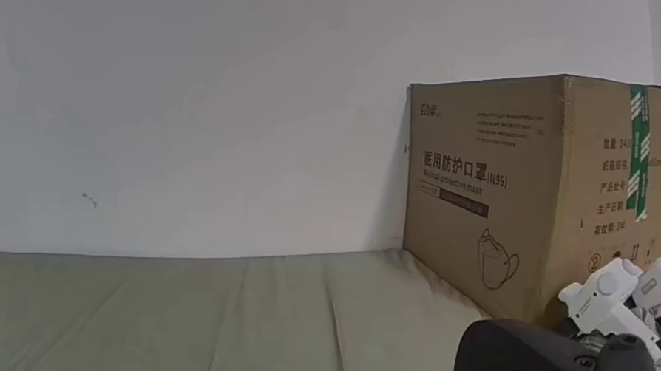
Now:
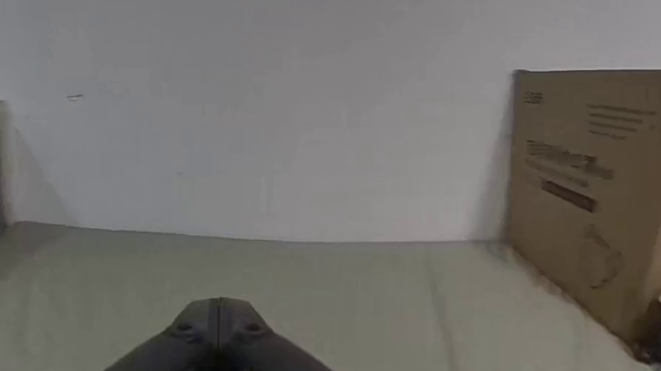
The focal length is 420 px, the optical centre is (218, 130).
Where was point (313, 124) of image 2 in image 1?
[207, 143]
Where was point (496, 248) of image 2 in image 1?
[397, 257]
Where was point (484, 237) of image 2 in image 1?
[385, 247]
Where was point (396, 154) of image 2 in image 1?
[291, 170]
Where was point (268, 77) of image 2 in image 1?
[163, 99]
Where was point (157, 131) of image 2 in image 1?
[57, 153]
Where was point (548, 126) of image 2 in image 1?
[443, 136]
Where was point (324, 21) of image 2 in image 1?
[217, 43]
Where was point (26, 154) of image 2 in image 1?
out of view
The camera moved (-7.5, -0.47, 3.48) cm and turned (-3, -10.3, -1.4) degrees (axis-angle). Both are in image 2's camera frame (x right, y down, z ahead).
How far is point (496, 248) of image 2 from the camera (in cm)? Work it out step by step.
In image 1: (397, 257)
Lens distortion: too large to triangulate
Estimated depth: about 97.8 cm
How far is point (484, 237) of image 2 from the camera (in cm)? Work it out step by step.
In image 1: (385, 247)
Lens distortion: too large to triangulate
Estimated depth: about 105.7 cm
